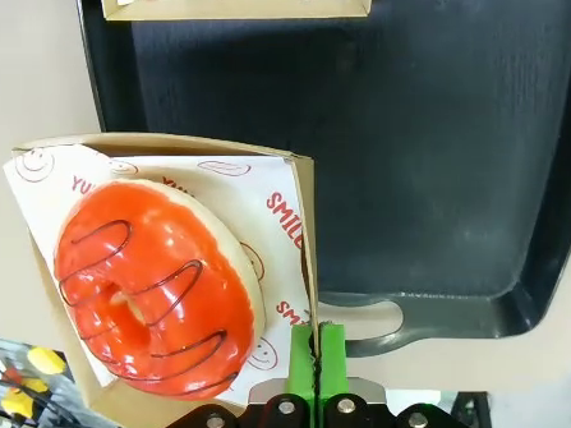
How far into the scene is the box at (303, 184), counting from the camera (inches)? 5.5
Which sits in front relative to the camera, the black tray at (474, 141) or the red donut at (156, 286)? red donut
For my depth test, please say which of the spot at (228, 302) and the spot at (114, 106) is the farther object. spot at (114, 106)
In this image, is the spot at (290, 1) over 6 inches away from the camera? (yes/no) yes
